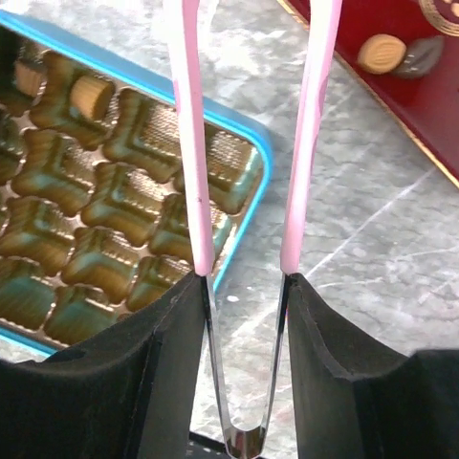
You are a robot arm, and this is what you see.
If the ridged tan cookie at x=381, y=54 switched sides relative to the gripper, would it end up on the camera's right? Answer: no
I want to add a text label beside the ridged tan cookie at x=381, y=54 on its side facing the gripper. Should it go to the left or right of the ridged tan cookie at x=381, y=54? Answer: left
